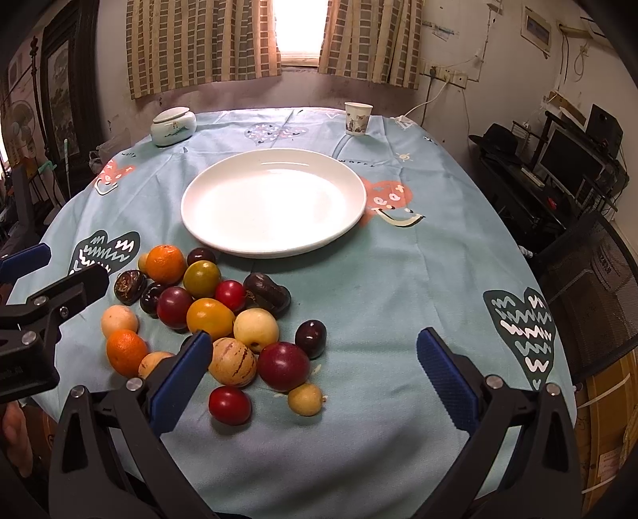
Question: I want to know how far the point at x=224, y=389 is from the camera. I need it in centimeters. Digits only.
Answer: 15.7

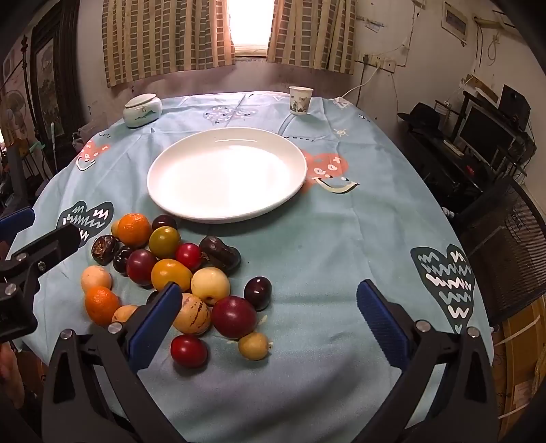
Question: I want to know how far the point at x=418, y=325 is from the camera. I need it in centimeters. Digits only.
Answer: 6.1

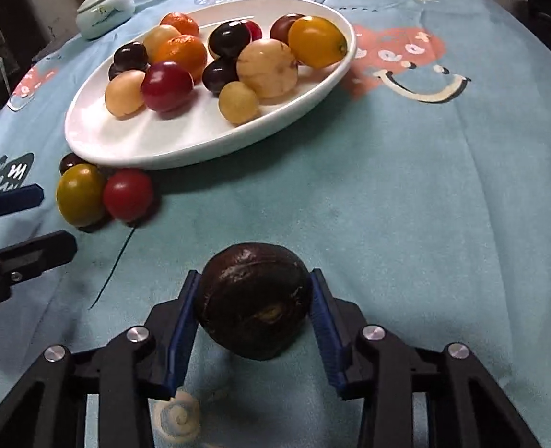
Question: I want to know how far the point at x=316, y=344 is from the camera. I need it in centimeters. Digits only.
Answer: 11.5

